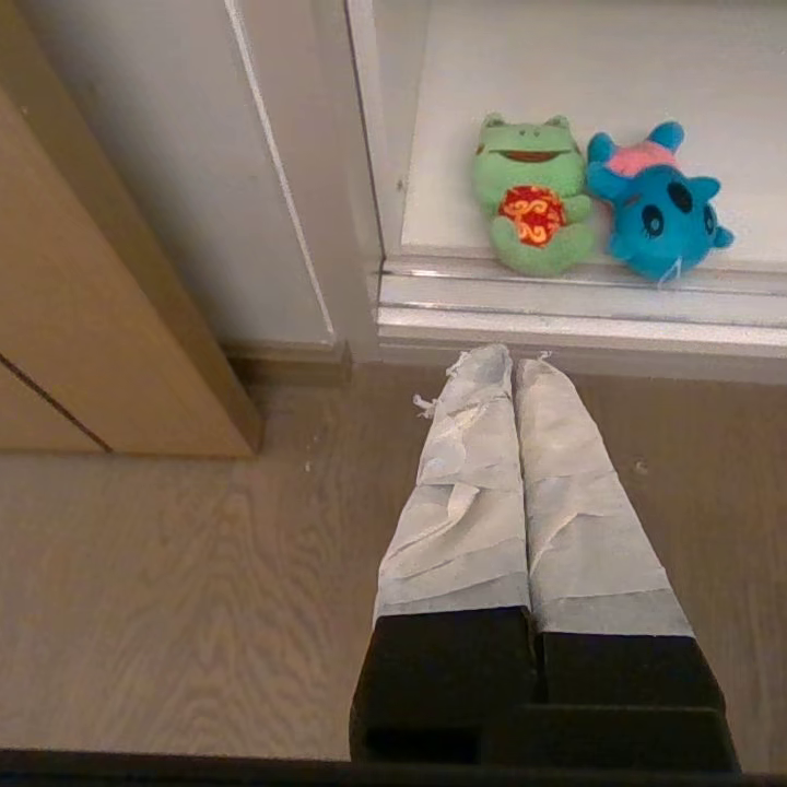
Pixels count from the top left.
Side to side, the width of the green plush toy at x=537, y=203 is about 111 millimetres.
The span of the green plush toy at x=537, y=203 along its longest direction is 165 millimetres.
